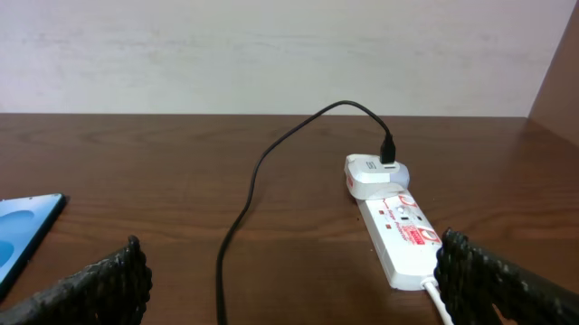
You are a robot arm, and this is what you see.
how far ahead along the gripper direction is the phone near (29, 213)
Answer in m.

0.203 m from the fingertips.

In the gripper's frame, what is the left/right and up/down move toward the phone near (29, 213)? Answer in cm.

Shift 29.5 cm to the left and 12.1 cm down.

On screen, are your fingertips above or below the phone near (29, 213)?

The fingertips appear below the phone near (29, 213) in the photo.

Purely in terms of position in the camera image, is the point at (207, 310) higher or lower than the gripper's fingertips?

In the camera image, the point at (207, 310) appears lower than the gripper's fingertips.

